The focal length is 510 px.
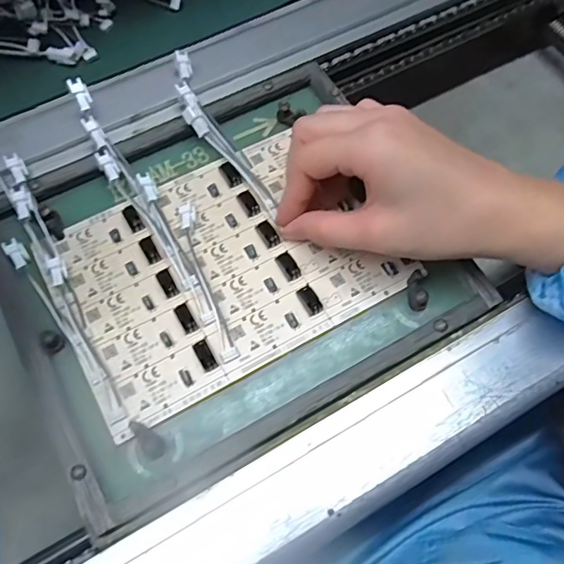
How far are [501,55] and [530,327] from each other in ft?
1.085

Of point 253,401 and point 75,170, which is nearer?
point 253,401

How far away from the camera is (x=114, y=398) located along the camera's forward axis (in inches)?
10.39

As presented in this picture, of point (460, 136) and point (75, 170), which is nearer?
point (75, 170)

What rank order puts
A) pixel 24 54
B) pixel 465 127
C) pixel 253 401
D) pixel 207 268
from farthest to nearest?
pixel 465 127, pixel 24 54, pixel 207 268, pixel 253 401

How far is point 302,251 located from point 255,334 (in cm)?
5.8

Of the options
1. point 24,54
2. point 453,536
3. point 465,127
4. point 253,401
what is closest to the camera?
point 253,401

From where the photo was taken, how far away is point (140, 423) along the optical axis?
0.257 meters

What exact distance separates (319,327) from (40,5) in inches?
11.51

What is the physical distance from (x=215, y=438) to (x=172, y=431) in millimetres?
23

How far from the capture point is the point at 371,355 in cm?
27.2

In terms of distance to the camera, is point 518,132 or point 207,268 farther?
point 518,132

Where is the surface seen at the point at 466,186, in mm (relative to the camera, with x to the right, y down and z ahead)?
(88, -46, 245)

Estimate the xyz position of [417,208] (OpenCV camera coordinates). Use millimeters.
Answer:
(65, -35, 246)

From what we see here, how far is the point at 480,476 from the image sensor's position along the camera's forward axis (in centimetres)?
45.6

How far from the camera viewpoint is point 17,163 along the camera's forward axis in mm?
300

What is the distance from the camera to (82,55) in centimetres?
34.7

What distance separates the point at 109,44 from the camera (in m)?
0.356

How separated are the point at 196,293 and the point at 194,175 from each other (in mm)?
81

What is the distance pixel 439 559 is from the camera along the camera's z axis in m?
0.410

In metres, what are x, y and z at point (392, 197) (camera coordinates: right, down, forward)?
(0.053, -0.040, 0.244)

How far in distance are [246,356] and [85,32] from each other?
0.851 feet

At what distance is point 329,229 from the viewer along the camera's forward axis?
0.271m
